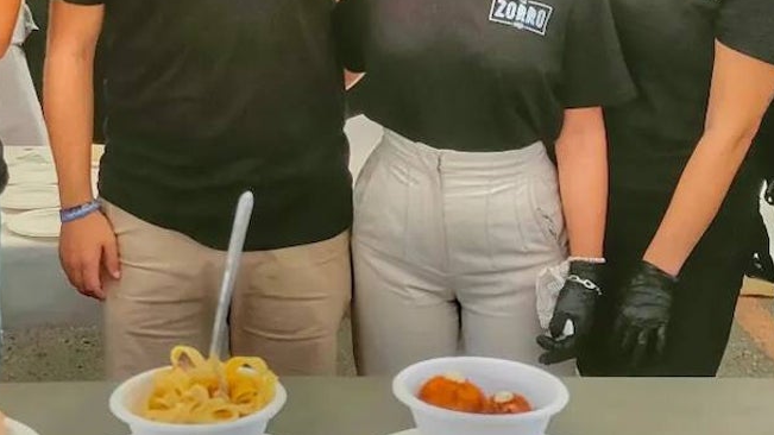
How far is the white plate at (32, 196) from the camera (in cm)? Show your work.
Endpoints: (0, 199), (58, 198)
True span ≈ 8.4 cm
Span in the image = √((58 − 0)² + (199 − 198)²) = 58 px
Focal length ≈ 1280 px
Distance from the camera = focal length × true span ÷ span in the image = 1280 × 8.4 ÷ 58 = 185.4 cm
